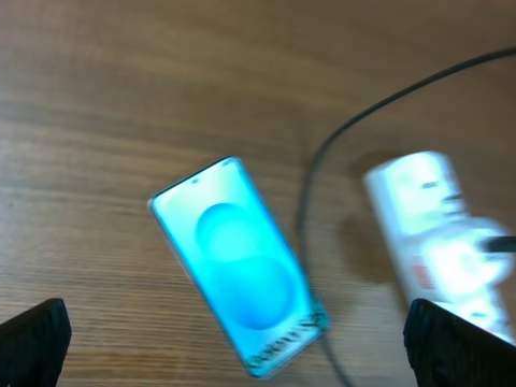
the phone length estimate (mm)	149
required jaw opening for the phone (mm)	70
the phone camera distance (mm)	247
